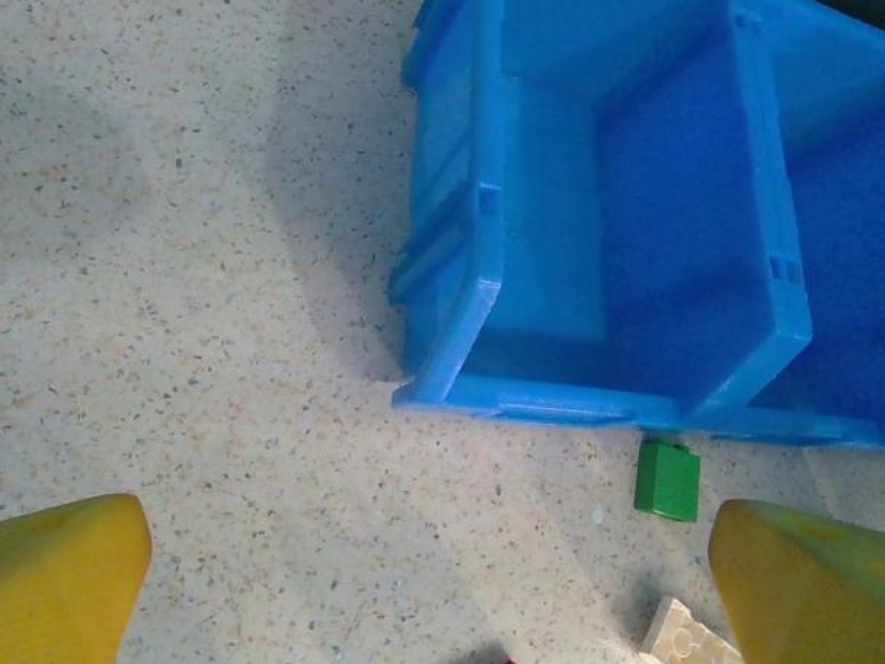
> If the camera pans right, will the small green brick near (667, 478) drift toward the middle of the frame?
yes
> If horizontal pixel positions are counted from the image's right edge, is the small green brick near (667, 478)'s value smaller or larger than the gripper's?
smaller
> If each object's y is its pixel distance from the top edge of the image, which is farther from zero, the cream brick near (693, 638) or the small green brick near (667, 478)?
the cream brick
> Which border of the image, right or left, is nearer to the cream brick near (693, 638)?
right
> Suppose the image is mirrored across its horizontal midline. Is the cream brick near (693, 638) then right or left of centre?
right
